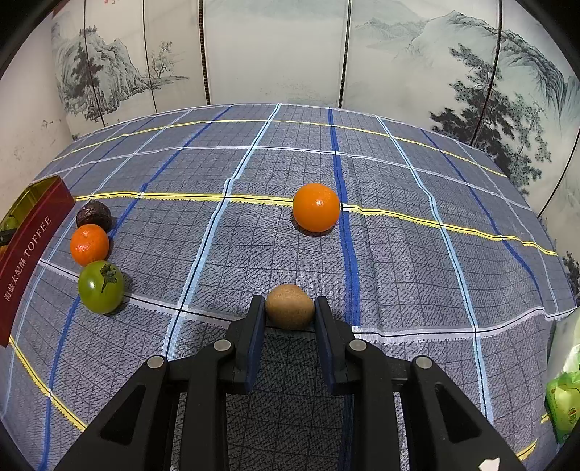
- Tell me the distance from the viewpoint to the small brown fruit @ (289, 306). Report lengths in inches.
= 4.2
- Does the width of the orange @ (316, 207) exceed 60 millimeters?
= No
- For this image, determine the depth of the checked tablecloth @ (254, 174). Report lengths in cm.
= 21.7
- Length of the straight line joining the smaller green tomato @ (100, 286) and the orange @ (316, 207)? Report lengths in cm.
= 15.1
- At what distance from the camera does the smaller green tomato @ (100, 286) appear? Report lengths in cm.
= 10.0
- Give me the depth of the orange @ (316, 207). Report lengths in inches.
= 5.8
